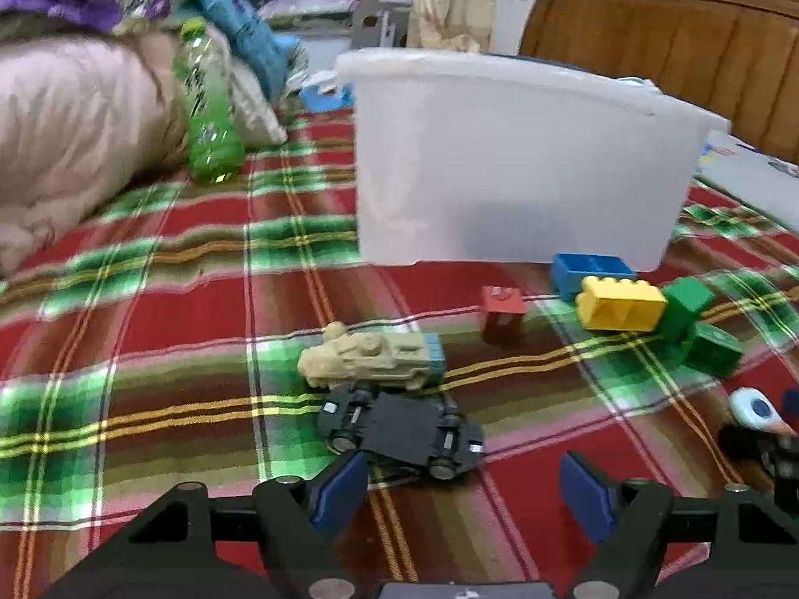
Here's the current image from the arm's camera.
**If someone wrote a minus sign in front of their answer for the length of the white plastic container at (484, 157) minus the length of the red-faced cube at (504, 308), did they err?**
Yes

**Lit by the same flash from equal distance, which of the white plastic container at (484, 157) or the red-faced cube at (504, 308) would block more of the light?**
The white plastic container

